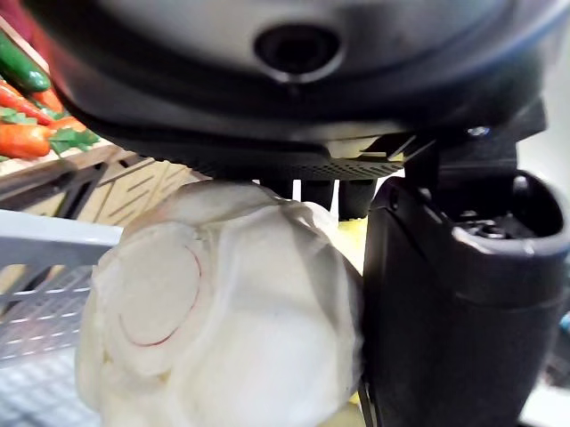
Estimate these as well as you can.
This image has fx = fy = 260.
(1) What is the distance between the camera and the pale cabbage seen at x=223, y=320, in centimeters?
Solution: 6.2cm from the camera.
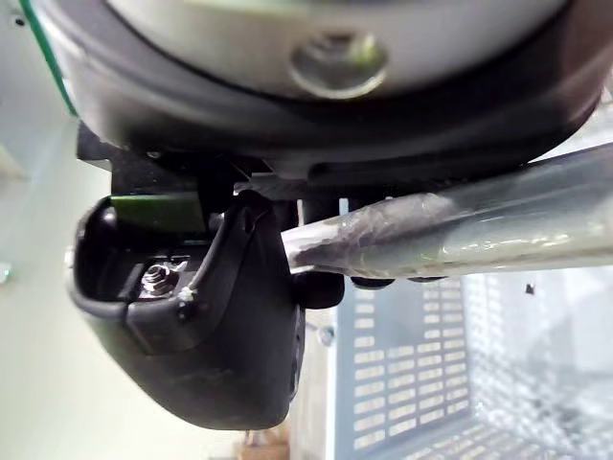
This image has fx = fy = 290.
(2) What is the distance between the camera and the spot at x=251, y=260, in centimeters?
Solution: 6.6cm from the camera.
